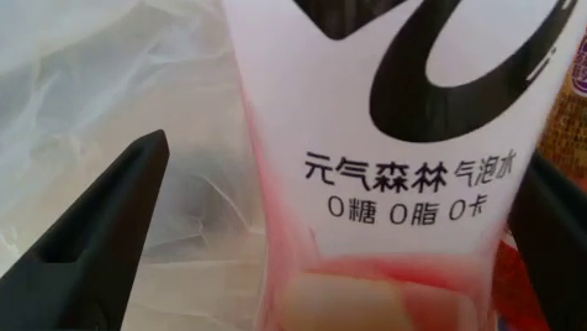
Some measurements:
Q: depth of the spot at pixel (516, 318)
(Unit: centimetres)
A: About 13.6 centimetres.
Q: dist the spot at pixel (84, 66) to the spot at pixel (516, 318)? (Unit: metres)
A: About 0.176 metres.
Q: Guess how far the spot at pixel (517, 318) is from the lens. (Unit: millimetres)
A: About 136 millimetres.
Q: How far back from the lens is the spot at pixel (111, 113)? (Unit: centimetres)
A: About 16.4 centimetres.
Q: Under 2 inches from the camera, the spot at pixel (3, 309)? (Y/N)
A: N.
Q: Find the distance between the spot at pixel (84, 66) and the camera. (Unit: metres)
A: About 0.152 metres.
